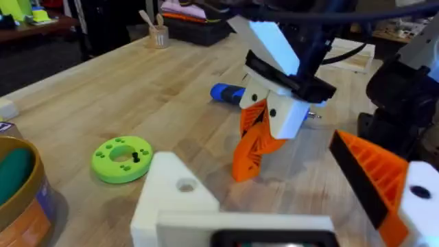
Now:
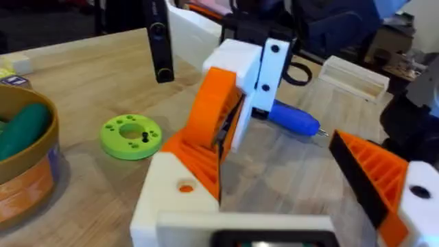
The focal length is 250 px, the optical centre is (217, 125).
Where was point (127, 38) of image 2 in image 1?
[107, 60]
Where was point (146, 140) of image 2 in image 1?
[137, 160]
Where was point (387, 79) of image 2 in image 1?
[373, 46]
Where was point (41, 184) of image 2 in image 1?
[36, 227]
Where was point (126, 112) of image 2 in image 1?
[115, 136]
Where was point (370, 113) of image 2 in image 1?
[361, 85]
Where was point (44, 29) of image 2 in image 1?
[33, 65]
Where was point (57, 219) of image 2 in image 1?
out of view
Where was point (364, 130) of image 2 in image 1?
[357, 104]
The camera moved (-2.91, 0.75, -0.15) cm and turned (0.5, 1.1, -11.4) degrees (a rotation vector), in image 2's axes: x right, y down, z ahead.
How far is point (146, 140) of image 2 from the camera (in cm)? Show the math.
In image 1: (137, 160)
Lens distortion: small
With the camera's turn undone = (137, 160) rotated by (-0.5, -1.1, 11.4) degrees = (126, 145)
Parallax in x = 126 − 146 = -20 px
Pixels from centre = 126 − 217 = -91 px
Depth = (focal length × move right − pixels from centre × move ahead) / parallax = (250 × (-2.91) − (-91) × (-0.15)) / (-20) = (-727.5 − 13.65) / (-20) = -741.15 / (-20) = 37.1 cm
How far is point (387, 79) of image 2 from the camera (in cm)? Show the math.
In image 1: (373, 46)
Lens distortion: small
With the camera's turn undone = (373, 46) rotated by (-0.5, -1.1, 11.4) degrees = (378, 81)
Parallax in x = 378 − 387 = -9 px, too small to triangulate
Depth ≈ 76.5 cm
